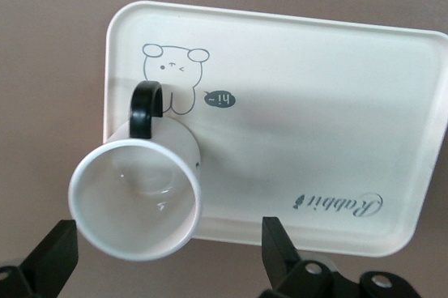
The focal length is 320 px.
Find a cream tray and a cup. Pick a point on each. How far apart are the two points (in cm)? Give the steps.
Cream tray: pixel (318, 120), depth ≈ 29.0 cm
Cup: pixel (136, 210), depth ≈ 27.9 cm
Offset across the image ≈ 18.5 cm
Depth offset = 29.0 - 27.9 = 1.1 cm
Straight-line distance = √(offset across the image² + depth offset²) = √(18.5² + 1.1²) = 18.5 cm
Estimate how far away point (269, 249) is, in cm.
13.4
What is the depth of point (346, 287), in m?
0.10
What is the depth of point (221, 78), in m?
0.28
